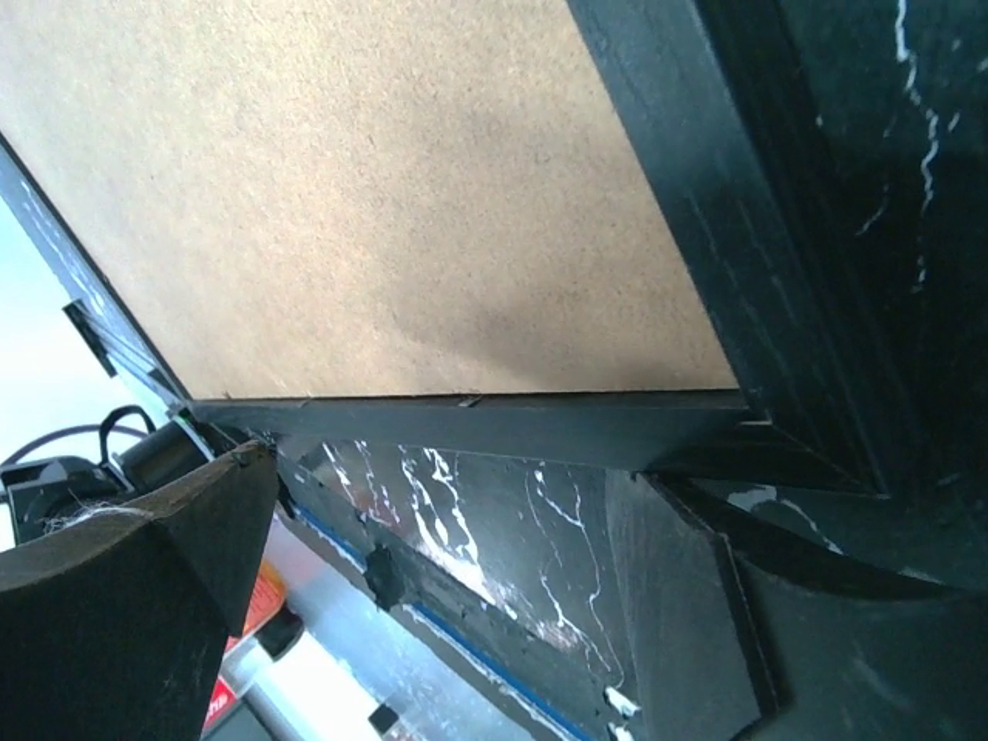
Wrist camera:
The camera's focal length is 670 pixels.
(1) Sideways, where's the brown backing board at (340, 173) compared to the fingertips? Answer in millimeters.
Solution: left by 22 millimeters
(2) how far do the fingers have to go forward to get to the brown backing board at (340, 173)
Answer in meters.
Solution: roughly 0.06 meters
